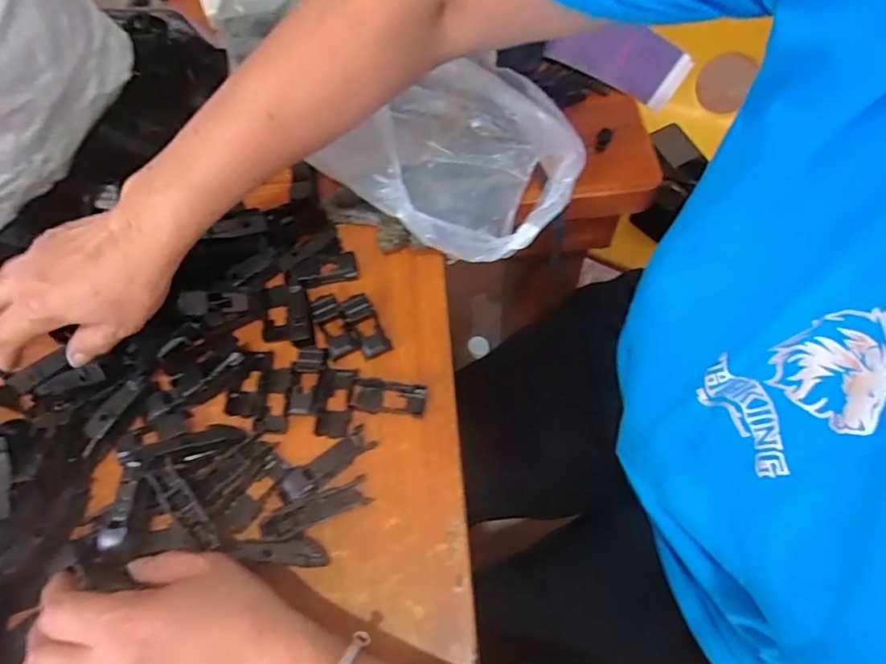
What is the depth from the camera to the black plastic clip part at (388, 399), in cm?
39.9
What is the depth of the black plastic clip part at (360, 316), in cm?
41.9
